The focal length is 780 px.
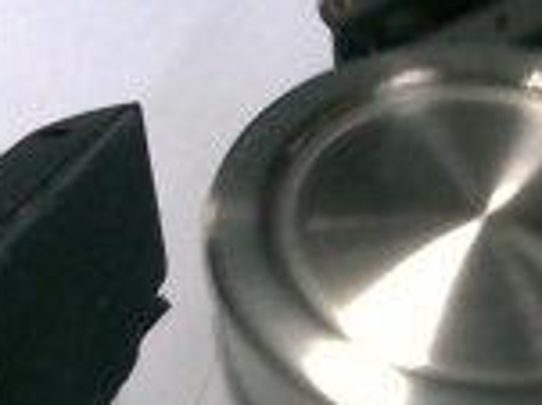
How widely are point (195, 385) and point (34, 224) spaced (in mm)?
180

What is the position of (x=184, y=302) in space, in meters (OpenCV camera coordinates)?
(-0.027, 0.034, 0.272)

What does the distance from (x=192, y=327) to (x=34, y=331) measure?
0.612 ft

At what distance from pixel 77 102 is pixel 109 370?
0.843 ft

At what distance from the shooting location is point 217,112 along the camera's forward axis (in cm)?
32.8

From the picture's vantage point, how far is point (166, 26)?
36.5 cm

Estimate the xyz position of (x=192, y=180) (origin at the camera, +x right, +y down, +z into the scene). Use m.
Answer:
(-0.027, -0.008, 0.306)

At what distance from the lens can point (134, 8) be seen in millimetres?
375

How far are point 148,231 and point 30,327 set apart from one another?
0.081 feet

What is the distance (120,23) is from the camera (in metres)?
0.369

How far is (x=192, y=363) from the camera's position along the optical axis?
257mm

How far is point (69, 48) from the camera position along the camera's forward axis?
0.360 metres

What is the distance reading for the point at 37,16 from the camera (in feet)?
1.232

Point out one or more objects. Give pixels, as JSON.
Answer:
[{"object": "round brushed-steel lid", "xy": [482, 263]}]

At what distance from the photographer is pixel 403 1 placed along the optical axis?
0.153 m
